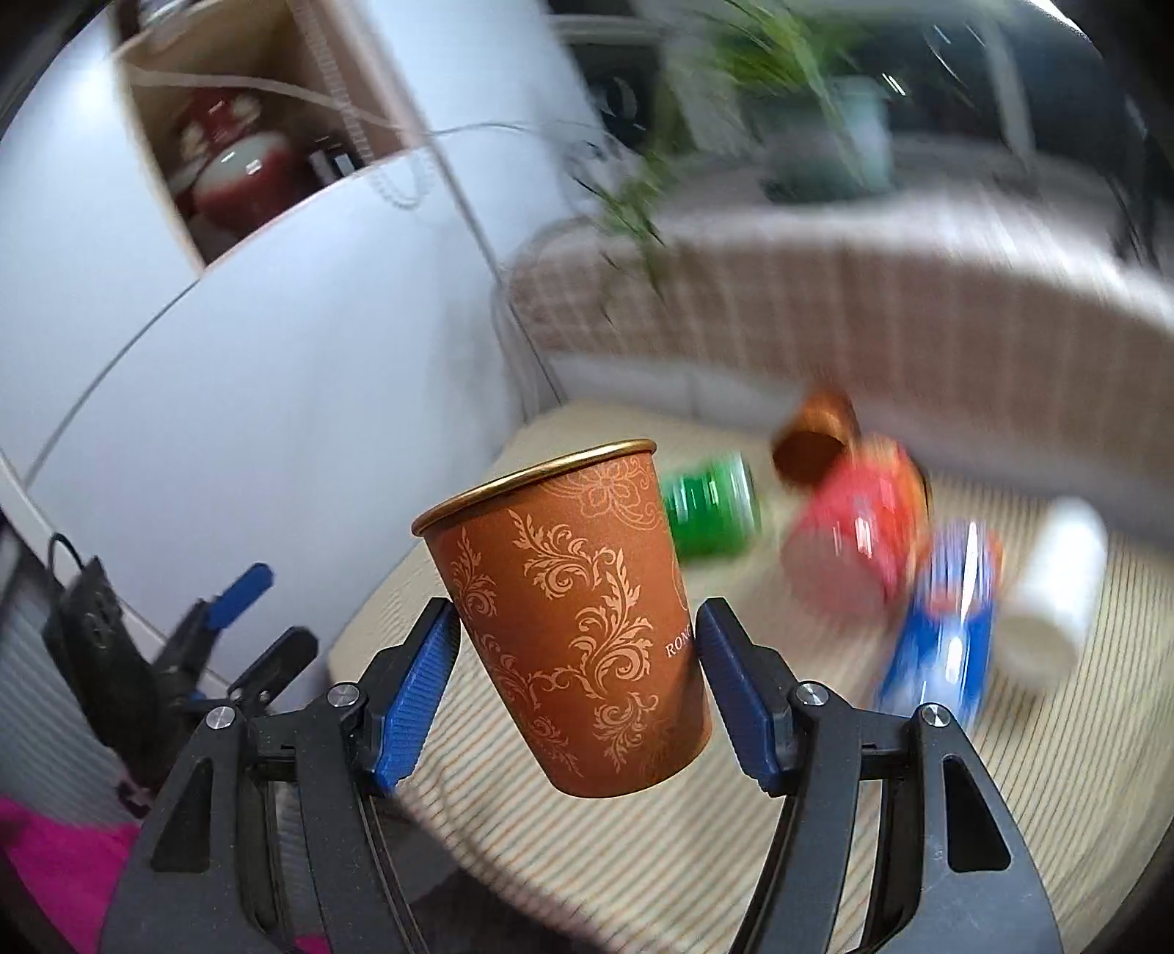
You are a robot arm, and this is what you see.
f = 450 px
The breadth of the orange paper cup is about 5.1 cm.
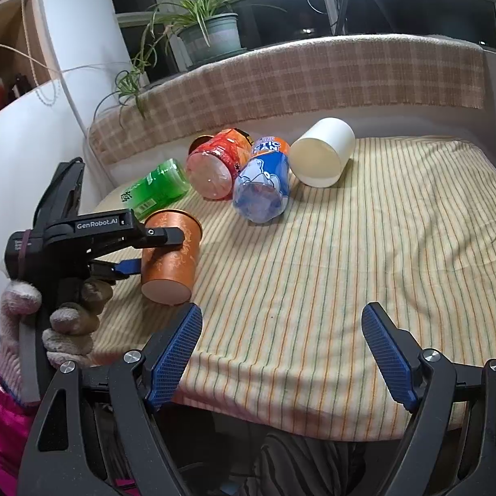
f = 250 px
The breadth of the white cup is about 6.7 cm.
